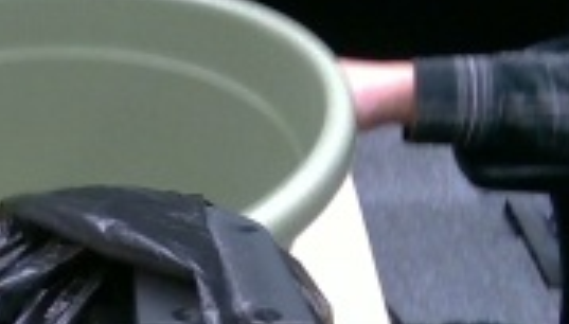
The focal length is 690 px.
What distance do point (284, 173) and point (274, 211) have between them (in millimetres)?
89

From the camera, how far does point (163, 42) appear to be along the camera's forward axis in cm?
28.4

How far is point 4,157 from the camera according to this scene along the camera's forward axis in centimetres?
30.2

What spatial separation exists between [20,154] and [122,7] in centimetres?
8.3

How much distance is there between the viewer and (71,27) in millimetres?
289

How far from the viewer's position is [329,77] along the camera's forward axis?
0.718 ft

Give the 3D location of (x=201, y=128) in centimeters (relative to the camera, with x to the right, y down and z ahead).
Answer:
(-3.4, -1.4, 28.4)

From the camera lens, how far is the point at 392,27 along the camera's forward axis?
1450mm

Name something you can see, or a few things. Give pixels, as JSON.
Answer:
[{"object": "black bag", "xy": [7, 322]}]

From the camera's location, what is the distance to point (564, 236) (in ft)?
2.022

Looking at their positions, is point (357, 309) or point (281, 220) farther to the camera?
point (357, 309)

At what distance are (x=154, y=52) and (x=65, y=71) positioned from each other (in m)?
0.043

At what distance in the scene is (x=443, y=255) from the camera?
160.8 centimetres

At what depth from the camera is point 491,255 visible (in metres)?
1.618

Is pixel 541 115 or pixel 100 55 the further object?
pixel 541 115

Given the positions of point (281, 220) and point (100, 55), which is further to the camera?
point (100, 55)

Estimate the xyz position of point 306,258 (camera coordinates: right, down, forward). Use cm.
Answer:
(1.2, 6.3, 45.6)

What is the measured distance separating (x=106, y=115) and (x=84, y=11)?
4.6 centimetres
